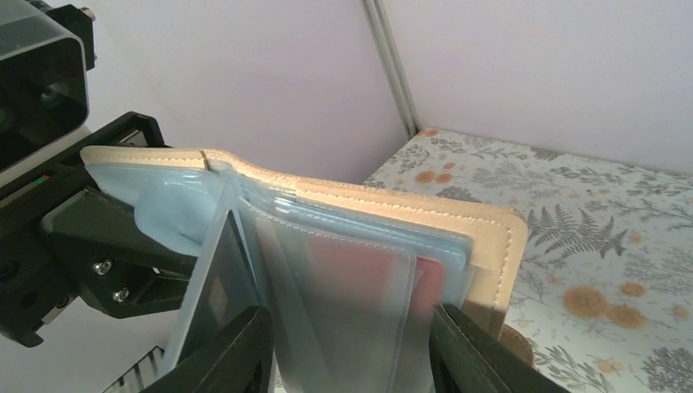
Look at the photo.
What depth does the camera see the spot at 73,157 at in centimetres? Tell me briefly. The spot at 73,157 is at a depth of 14.8 centimetres.
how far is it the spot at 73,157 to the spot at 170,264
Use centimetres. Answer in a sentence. The distance from the spot at 73,157 to the spot at 170,264 is 6.6 centimetres.
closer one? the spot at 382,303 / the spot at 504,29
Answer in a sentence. Of the spot at 382,303 and the spot at 504,29, the one in front from the camera's view is the spot at 382,303.
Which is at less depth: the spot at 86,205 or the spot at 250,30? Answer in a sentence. In the comparison between the spot at 86,205 and the spot at 250,30, the closer to the camera is the spot at 86,205.
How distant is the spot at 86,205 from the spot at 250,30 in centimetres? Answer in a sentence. The straight-line distance between the spot at 250,30 and the spot at 86,205 is 53.9 centimetres.
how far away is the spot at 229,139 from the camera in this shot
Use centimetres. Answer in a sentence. Relative to the camera, the spot at 229,139 sits at a depth of 61.9 centimetres.
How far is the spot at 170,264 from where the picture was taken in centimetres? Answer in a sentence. Judging by eye, the spot at 170,264 is 13.5 centimetres from the camera.
